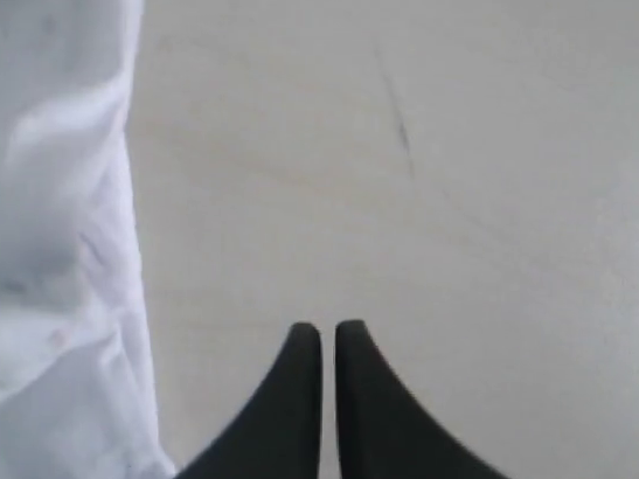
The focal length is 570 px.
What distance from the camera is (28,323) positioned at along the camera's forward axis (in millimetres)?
172

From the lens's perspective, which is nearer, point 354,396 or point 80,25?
point 354,396

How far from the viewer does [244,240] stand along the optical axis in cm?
18.5

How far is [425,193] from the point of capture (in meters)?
0.195

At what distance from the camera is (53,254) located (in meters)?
0.168

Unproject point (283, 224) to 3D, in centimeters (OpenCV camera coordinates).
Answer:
(-1.2, -0.5, 18.7)

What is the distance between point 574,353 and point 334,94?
5.69 inches

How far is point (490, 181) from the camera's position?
200 mm

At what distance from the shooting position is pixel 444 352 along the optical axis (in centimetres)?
21.8

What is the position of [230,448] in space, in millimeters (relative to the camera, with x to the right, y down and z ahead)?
(-11, 26, 74)

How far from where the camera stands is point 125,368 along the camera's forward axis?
18.7 cm

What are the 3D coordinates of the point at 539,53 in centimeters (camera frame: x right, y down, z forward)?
(7.2, -6.1, 18.7)

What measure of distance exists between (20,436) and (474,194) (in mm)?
165

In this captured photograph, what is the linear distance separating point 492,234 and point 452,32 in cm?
7.2

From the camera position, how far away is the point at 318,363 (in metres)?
0.100

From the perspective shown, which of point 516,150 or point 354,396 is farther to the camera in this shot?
point 516,150

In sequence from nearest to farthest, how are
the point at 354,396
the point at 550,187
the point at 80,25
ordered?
the point at 354,396 < the point at 80,25 < the point at 550,187

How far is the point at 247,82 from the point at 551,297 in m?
0.140

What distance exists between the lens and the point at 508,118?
19.4 centimetres

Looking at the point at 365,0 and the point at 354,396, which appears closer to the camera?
the point at 354,396

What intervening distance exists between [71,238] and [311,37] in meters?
0.091

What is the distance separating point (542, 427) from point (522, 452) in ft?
0.045

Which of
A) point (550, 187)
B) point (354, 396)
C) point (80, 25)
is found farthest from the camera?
point (550, 187)
